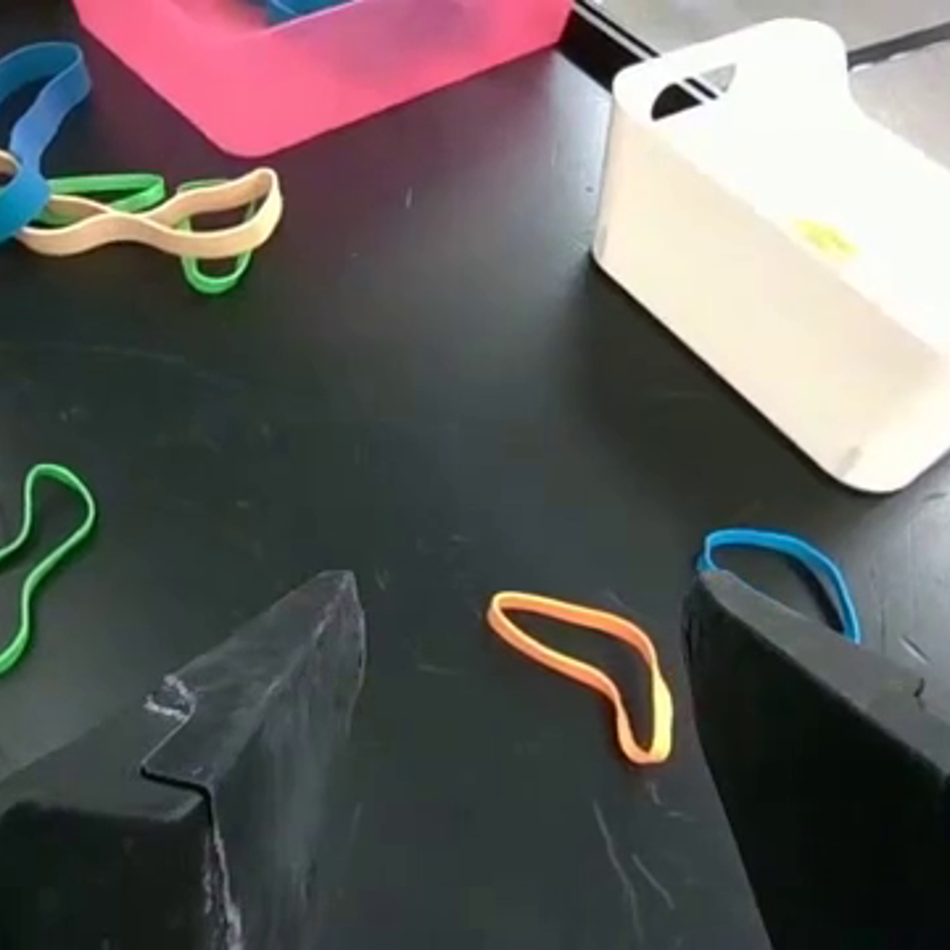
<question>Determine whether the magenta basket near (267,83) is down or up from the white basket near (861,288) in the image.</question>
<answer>Up.</answer>
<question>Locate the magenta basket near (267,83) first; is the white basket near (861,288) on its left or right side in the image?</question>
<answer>Right.</answer>
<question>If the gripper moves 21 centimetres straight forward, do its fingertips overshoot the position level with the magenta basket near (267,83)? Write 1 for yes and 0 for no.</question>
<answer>0</answer>
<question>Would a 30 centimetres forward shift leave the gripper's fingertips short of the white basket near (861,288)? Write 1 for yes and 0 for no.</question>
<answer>0</answer>
